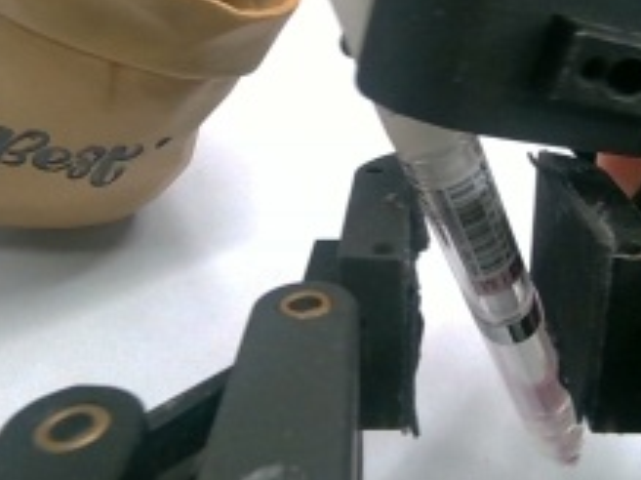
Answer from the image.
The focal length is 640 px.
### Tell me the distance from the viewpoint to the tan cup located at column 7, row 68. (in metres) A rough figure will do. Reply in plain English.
The tan cup located at column 7, row 68 has a depth from the camera of 0.12 m.

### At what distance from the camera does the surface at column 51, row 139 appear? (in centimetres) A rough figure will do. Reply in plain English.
Relative to the camera, the surface at column 51, row 139 sits at a depth of 13 cm.

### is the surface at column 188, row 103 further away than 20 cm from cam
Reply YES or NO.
NO

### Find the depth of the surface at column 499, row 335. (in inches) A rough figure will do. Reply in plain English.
In camera coordinates, the surface at column 499, row 335 has a depth of 4 in.

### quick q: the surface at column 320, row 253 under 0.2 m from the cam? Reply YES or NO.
YES

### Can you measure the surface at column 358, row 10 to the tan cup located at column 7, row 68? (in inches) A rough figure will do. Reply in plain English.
The distance separating the surface at column 358, row 10 and the tan cup located at column 7, row 68 is roughly 3 in.

